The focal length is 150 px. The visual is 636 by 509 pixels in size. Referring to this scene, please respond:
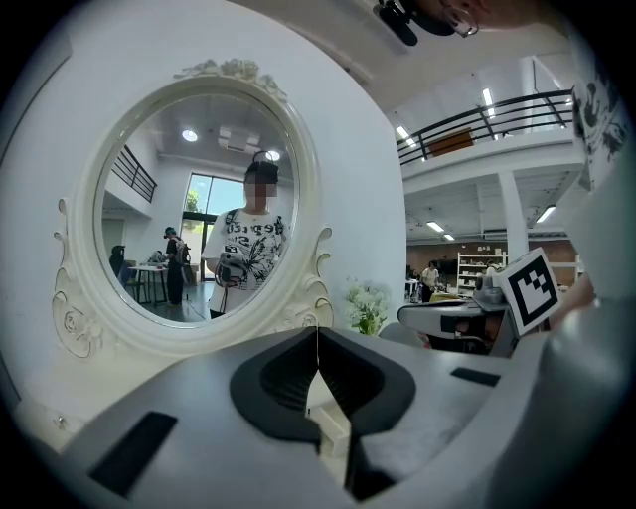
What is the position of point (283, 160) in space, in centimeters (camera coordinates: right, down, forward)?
(-8.6, -23.3, 33.3)

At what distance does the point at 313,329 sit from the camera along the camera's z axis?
0.10 meters

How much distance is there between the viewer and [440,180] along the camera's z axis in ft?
6.67

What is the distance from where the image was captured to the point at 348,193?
1.512 ft

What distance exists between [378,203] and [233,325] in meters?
0.63

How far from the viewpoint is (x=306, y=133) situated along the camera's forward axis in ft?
1.07

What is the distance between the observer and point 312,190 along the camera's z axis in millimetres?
337

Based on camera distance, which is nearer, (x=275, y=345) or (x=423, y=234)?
(x=275, y=345)

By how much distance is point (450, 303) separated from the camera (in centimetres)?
16.2

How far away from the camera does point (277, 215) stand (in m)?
0.33

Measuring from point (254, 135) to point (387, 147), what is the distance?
74.0cm

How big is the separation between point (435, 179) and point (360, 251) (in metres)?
2.86

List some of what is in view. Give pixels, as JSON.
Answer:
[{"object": "mirror", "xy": [195, 219]}]

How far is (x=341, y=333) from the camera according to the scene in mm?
95

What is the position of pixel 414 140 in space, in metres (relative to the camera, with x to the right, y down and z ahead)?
(2.066, -2.435, 2.431)

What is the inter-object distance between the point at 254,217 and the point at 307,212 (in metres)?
0.12

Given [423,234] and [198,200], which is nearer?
[198,200]

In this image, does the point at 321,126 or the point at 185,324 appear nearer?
the point at 185,324
